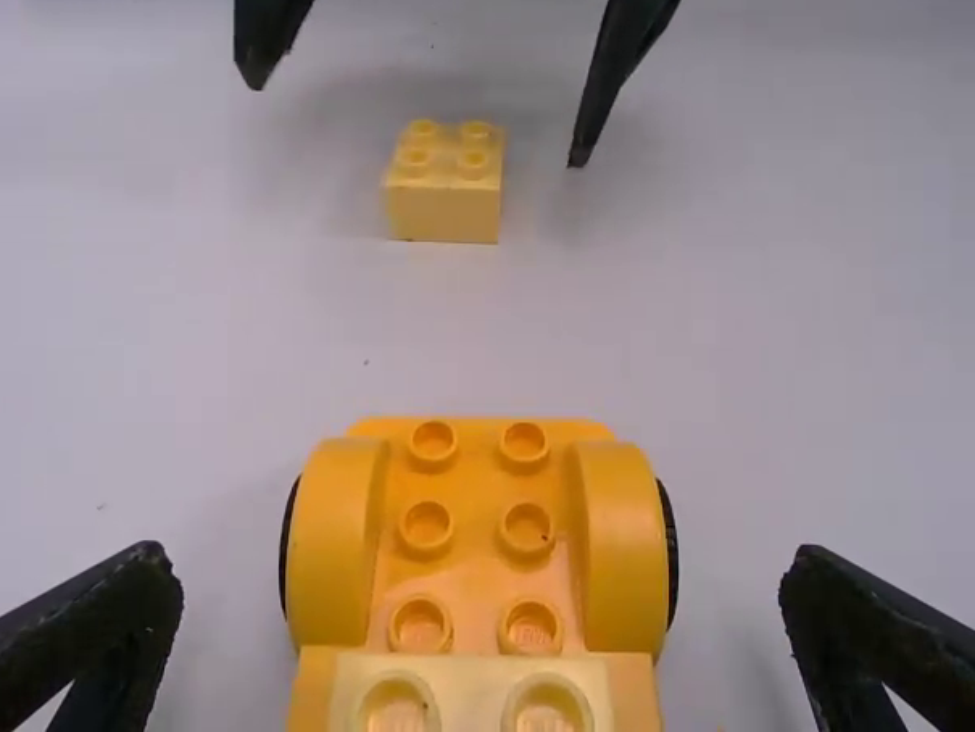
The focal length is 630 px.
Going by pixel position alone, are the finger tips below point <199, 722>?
Nope
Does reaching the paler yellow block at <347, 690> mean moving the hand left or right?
Left
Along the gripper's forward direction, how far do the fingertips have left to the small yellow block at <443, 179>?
About 10.6cm
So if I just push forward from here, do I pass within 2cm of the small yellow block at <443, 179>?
Nope
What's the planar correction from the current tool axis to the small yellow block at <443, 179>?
Left 0.9cm, up 3.9cm
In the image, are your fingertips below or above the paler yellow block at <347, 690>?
Above
